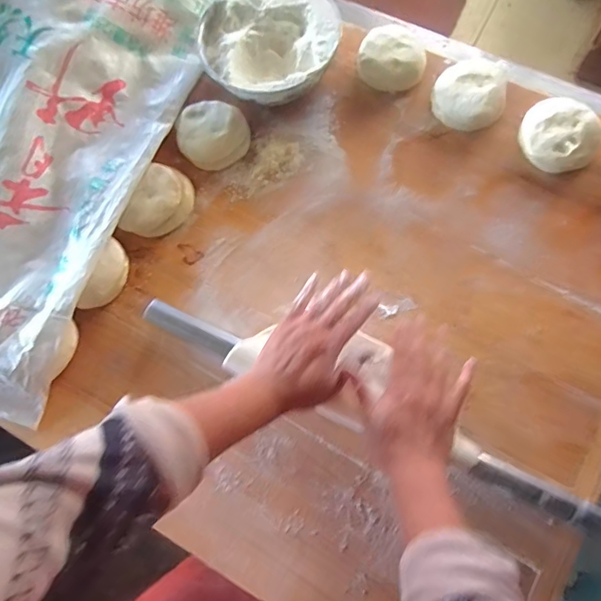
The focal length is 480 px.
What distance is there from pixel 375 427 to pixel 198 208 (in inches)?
15.37

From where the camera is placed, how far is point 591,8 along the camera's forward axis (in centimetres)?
164.7

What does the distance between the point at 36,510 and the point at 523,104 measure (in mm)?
720

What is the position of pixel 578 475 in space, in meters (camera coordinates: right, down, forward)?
(0.317, 0.198, 0.522)

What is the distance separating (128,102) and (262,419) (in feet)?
1.703

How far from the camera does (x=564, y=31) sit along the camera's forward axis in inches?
63.90

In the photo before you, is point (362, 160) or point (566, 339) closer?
point (566, 339)

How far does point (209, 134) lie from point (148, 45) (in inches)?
7.80

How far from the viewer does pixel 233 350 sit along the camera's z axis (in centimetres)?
57.4

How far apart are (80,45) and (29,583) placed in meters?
0.699

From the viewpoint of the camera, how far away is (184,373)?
0.609 meters

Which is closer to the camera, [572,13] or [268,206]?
[268,206]

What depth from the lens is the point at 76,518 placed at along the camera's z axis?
1.121 ft

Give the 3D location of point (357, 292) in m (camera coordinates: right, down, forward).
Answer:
(0.068, -0.009, 0.556)

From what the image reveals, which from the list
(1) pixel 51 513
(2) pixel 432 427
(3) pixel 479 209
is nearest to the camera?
(1) pixel 51 513

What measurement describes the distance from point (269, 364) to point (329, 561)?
23.3 centimetres

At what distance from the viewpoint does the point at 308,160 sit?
687 millimetres

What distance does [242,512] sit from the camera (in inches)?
22.08

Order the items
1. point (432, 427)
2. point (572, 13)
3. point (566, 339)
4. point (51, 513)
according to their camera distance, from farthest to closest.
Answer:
point (572, 13) > point (566, 339) > point (432, 427) > point (51, 513)

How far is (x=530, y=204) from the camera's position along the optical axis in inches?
24.36

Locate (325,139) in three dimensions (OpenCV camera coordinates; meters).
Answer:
(0.039, -0.236, 0.694)

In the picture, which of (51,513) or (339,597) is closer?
(51,513)

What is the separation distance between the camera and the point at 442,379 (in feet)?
1.710
